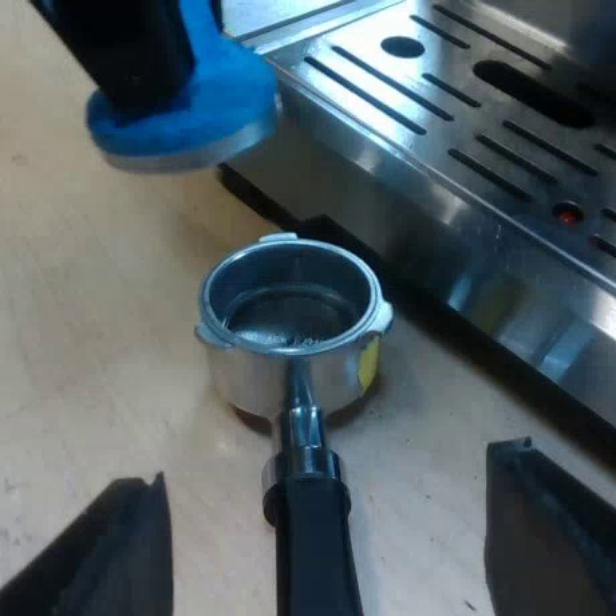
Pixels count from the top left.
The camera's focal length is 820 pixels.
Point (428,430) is 0.000 meters above the table.
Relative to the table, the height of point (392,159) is 0.055 meters.
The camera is 0.225 meters above the table.
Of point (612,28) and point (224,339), point (224,339) is lower.
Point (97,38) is 0.132 meters above the table.
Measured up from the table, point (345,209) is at 0.034 meters.
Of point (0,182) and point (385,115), point (385,115) is higher.
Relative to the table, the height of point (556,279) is 0.053 meters.
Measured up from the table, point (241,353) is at 0.037 meters.
